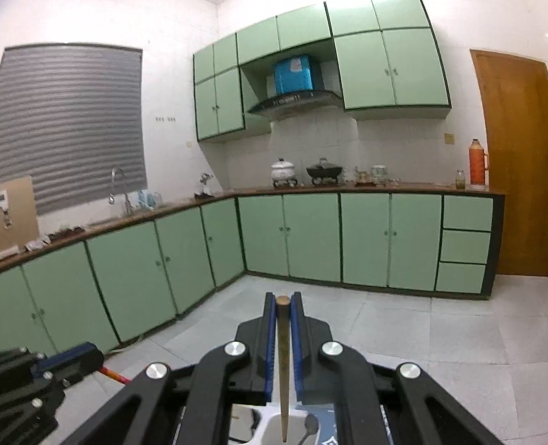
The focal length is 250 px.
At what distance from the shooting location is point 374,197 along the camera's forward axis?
1609 millimetres

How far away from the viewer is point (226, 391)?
0.06m

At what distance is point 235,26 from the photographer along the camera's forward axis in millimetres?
2399

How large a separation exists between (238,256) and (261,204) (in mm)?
544

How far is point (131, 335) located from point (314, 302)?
4.301ft

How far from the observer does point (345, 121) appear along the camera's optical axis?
2102mm

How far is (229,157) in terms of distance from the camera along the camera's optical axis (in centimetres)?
287.2

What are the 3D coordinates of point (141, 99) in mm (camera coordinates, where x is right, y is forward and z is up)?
(-1217, 1883, 1151)

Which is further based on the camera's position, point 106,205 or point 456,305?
point 106,205

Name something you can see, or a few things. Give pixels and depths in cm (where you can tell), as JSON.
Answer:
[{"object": "metal spoon", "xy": [310, 429], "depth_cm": 24.3}, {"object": "bamboo chopstick", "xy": [283, 364]}]

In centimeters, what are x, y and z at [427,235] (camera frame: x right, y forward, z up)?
(102.2, 145.9, -7.1)

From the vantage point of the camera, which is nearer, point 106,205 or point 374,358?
point 374,358

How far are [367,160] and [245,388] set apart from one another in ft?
7.42

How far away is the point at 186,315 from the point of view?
1716mm

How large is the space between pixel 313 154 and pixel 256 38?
4.174ft

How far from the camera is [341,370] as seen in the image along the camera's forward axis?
6.7cm

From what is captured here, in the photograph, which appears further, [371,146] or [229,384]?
[371,146]

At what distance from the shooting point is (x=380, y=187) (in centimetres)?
160.1
